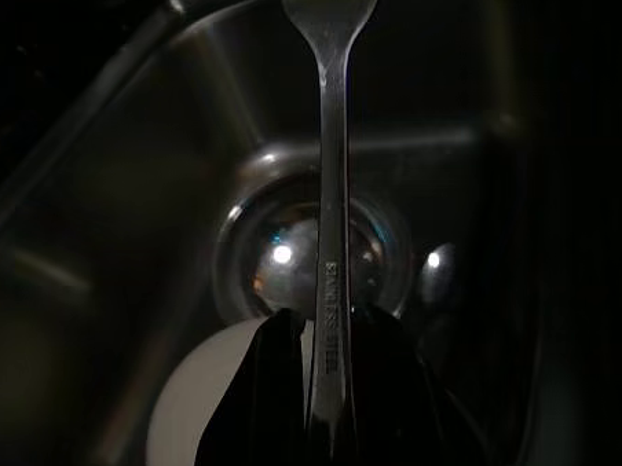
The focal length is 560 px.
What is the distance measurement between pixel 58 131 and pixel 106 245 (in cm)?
9.6

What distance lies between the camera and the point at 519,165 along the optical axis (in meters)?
0.455

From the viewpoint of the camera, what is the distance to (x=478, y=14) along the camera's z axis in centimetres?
45.8

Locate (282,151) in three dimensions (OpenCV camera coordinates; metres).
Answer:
(-0.030, -0.086, 0.593)

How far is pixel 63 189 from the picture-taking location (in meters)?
0.417

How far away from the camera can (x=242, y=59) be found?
0.537 metres

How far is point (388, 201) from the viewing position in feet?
1.625

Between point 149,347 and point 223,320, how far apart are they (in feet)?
0.233

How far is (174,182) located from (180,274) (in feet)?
0.283

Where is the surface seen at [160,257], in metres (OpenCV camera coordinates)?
(-0.135, 0.022, 0.495)

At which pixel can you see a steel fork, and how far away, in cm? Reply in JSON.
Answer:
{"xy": [328, 194], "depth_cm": 11.8}

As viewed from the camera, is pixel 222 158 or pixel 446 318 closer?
pixel 446 318

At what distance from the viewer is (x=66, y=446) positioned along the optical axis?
15.43 inches

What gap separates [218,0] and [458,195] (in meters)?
0.286

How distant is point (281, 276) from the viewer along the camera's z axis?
1.492 feet

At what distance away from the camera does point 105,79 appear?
473mm
